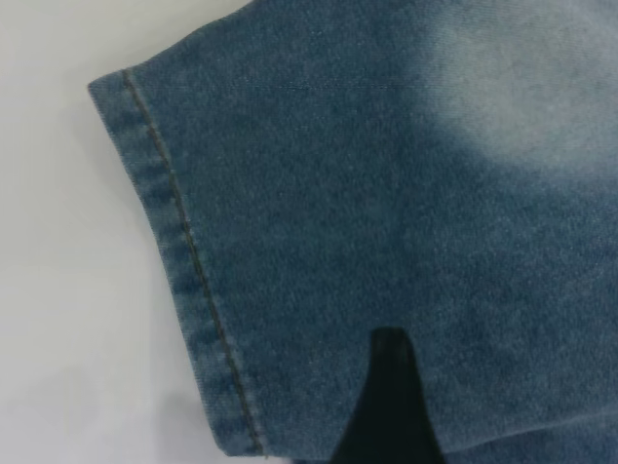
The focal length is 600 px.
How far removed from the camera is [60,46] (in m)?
0.27

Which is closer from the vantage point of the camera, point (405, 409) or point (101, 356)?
point (405, 409)

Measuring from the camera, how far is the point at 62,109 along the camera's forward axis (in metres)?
0.26

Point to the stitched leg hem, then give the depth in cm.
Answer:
(181, 261), 24.1 cm

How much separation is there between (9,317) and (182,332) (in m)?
0.07

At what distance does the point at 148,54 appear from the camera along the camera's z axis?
26.8 cm

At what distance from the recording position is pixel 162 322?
247 millimetres

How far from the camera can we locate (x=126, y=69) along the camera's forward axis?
258 mm

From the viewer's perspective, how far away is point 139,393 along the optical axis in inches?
9.49

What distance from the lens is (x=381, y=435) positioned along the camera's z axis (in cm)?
8.7

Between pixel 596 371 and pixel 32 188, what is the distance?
9.11 inches

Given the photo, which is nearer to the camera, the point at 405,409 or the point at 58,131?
the point at 405,409

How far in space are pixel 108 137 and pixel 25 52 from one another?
5.3cm

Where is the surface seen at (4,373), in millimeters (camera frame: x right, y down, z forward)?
(-120, 56, 239)

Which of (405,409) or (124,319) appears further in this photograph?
(124,319)

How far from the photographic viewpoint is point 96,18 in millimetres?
269

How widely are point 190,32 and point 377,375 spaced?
213 millimetres

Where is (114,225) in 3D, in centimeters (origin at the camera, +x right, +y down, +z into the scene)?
(-8.1, -0.3, 25.3)
